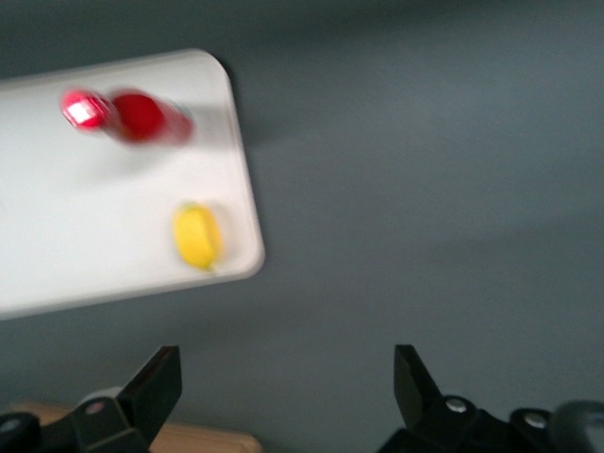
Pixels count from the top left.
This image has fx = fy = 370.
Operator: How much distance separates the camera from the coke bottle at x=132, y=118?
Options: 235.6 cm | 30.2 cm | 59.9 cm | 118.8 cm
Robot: 30.2 cm
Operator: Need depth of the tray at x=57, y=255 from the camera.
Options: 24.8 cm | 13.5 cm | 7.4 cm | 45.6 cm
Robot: 45.6 cm
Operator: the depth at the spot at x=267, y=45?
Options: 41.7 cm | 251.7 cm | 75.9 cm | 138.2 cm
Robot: 41.7 cm
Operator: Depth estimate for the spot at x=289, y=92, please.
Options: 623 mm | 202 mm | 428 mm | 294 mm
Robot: 428 mm
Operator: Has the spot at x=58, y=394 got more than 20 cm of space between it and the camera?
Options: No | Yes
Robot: Yes
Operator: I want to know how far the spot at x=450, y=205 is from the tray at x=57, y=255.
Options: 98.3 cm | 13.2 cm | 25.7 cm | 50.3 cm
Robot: 50.3 cm
